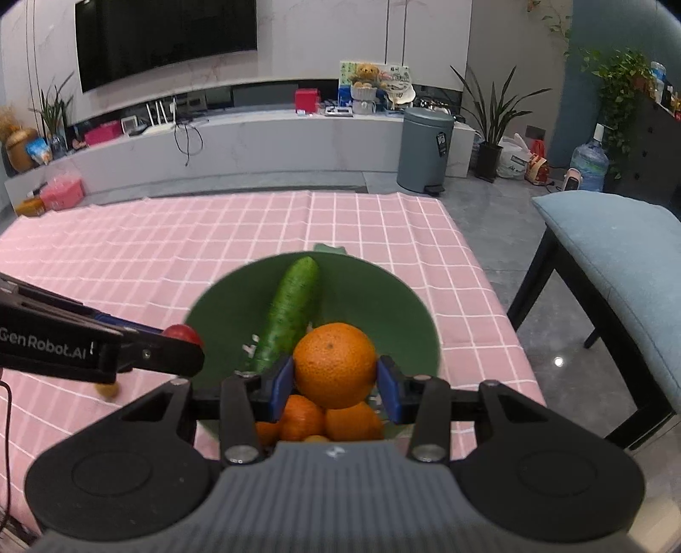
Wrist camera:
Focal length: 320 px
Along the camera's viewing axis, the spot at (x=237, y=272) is 10.6 in out.
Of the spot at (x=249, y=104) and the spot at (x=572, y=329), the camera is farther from the spot at (x=249, y=104).
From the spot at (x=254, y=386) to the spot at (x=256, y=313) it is 7.7 in.
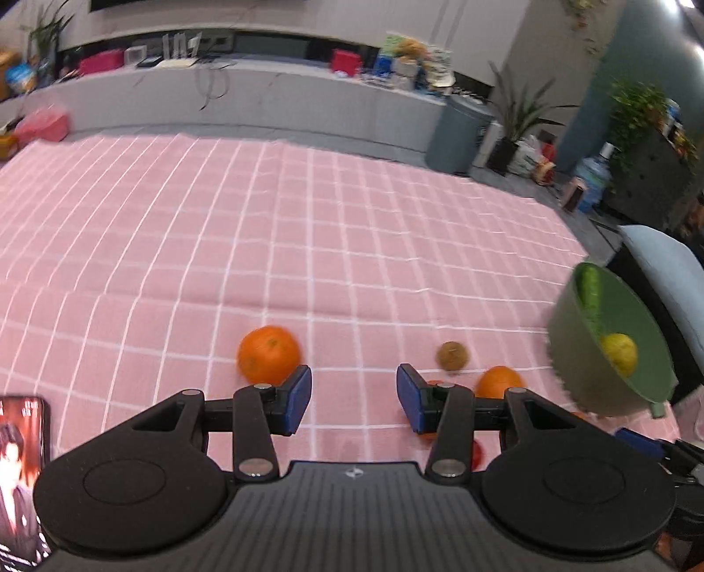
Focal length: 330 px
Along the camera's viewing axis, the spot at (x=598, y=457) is 2.0 in out.
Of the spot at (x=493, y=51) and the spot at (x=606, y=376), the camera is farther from the spot at (x=493, y=51).
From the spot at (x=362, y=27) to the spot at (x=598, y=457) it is 74.2 in.
